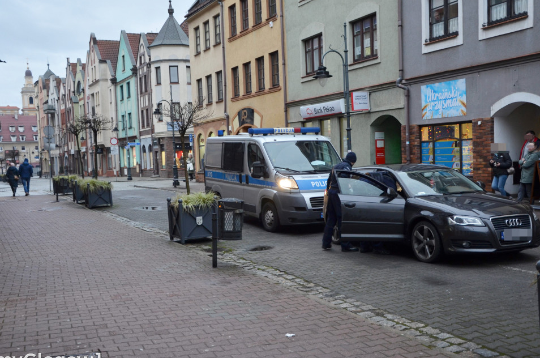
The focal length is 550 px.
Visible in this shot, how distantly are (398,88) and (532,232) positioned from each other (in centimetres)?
1123

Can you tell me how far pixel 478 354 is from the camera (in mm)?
4619

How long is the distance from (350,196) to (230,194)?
5.55 metres

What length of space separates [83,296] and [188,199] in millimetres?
4051

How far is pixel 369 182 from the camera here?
942 centimetres

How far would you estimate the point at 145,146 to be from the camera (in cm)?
5059

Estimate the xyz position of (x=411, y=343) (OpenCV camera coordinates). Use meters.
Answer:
(1.28, 1.49, 4.93)

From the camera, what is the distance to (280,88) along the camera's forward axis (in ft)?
84.4

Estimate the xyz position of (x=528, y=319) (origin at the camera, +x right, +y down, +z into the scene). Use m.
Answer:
(2.60, 1.41, 5.46)

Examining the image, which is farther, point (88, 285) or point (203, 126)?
point (203, 126)

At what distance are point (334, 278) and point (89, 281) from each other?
3.49 metres

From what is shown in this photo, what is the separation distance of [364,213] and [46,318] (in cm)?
519

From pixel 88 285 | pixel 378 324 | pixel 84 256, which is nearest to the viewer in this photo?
pixel 378 324

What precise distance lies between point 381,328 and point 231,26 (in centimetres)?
2696

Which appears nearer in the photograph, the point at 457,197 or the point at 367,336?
the point at 367,336

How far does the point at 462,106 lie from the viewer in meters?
16.1

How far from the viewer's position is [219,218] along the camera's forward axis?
349 inches

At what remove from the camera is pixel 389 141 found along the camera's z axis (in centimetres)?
2040

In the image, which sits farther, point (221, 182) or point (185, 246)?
point (221, 182)

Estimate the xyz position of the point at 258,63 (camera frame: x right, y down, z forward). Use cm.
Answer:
(-60, -591, 2804)

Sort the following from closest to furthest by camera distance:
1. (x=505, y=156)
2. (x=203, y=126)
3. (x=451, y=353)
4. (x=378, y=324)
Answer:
(x=451, y=353)
(x=378, y=324)
(x=505, y=156)
(x=203, y=126)

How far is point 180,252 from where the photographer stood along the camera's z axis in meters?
10.0

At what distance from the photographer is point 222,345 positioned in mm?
5008
